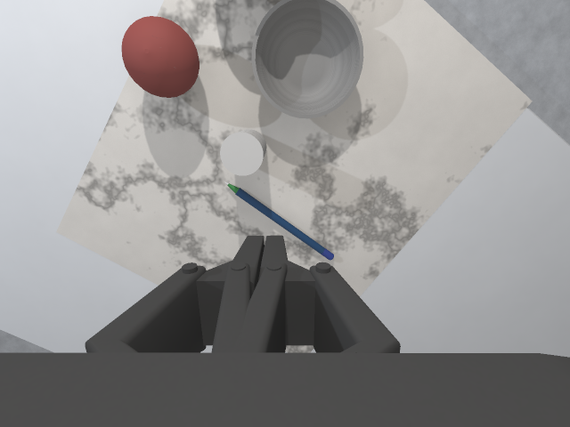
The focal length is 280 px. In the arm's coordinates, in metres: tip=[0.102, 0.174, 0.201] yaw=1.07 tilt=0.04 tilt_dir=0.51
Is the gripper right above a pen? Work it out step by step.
Pen: pixel (280, 221)
Going straight down, the gripper lands at: (272, 180)
Error right in the picture ≈ 0.007 m
Error up in the picture ≈ -0.043 m
Picture right, in the arm's axes = (cos(yaw), sin(yaw)) = (cos(1.07), sin(1.07)) = (0.480, 0.877)
Picture up, in the arm's axes = (-sin(yaw), cos(yaw)) = (-0.877, 0.480)
Move = error right * picture right + error up * picture up = 0.007 * (0.480, 0.877) + (-0.043) * (-0.877, 0.480) = (0.041, -0.015) m
New position = tip + move = (0.102, 0.174) + (0.041, -0.015) = (0.143, 0.159) m
Length of the move = sqrt(0.041^2 + (-0.015)^2) = 0.044 m
Lined up (within 0.02 m)? 0.044 >= 0.02, so no
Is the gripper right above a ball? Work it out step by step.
Ball: pixel (160, 57)
Going straight down, the gripper lands at: (272, 180)
Error right in the picture ≈ -0.076 m
Error up in the picture ≈ 0.102 m
Picture right, in the arm's axes = (cos(yaw), sin(yaw)) = (cos(1.07), sin(1.07)) = (0.480, 0.877)
Picture up, in the arm's axes = (-sin(yaw), cos(yaw)) = (-0.877, 0.480)
Move = error right * picture right + error up * picture up = -0.076 * (0.480, 0.877) + 0.102 * (-0.877, 0.480) = (-0.126, -0.018) m
New position = tip + move = (0.102, 0.174) + (-0.126, -0.018) = (-0.024, 0.156) m
Length of the move = sqrt((-0.126)^2 + (-0.018)^2) = 0.127 m
Lined up (within 0.02 m)? 0.127 >= 0.02, so no
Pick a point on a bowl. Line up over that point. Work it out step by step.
Bowl: pixel (307, 57)
Going straight down, the gripper lands at: (272, 180)
Error right in the picture ≈ 0.034 m
Error up in the picture ≈ 0.111 m
Picture right, in the arm's axes = (cos(yaw), sin(yaw)) = (cos(1.07), sin(1.07)) = (0.480, 0.877)
Picture up, in the arm's axes = (-sin(yaw), cos(yaw)) = (-0.877, 0.480)
Move = error right * picture right + error up * picture up = 0.034 * (0.480, 0.877) + 0.111 * (-0.877, 0.480) = (-0.081, 0.083) m
New position = tip + move = (0.102, 0.174) + (-0.081, 0.083) = (0.021, 0.257) m
Length of the move = sqrt((-0.081)^2 + 0.083^2) = 0.116 m
Lined up already (within 0.02 m)? 0.116 >= 0.02, so no
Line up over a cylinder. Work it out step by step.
Cylinder: pixel (243, 152)
Going straight down, the gripper lands at: (272, 180)
Error right in the picture ≈ -0.020 m
Error up in the picture ≈ 0.035 m
Picture right, in the arm's axes = (cos(yaw), sin(yaw)) = (cos(1.07), sin(1.07)) = (0.480, 0.877)
Picture up, in the arm's axes = (-sin(yaw), cos(yaw)) = (-0.877, 0.480)
Move = error right * picture right + error up * picture up = -0.020 * (0.480, 0.877) + 0.035 * (-0.877, 0.480) = (-0.040, -0.001) m
New position = tip + move = (0.102, 0.174) + (-0.040, -0.001) = (0.062, 0.173) m
Length of the move = sqrt((-0.040)^2 + (-0.001)^2) = 0.040 m
Lined up already (within 0.02 m)? 0.040 >= 0.02, so no
